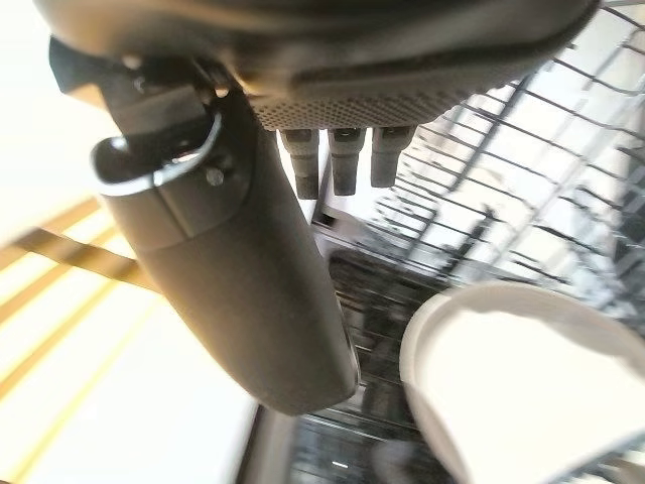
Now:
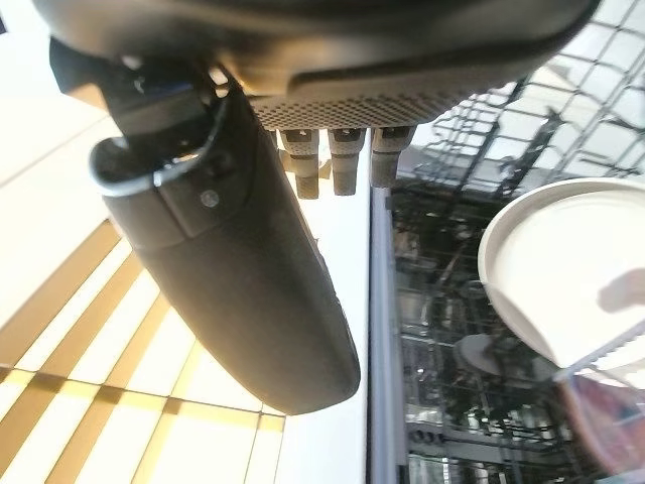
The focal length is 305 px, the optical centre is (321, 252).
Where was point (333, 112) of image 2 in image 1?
on the gripper
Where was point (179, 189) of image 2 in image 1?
on the gripper
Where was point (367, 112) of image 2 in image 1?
on the gripper
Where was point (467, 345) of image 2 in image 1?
[386, 460]
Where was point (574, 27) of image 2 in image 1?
on the gripper
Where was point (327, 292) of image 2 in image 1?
on the gripper
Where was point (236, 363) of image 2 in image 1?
on the gripper
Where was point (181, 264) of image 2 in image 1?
on the gripper
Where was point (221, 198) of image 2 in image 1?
on the gripper
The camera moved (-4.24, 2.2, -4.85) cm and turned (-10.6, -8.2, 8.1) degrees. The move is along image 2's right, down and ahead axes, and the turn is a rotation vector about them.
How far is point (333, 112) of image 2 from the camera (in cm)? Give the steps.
Match in image 1: it moves with the camera, so can't triangulate
Estimated depth ≈ 7.2 cm
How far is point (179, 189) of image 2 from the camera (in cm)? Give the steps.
Match in image 1: it moves with the camera, so can't triangulate
Estimated depth ≈ 5.0 cm
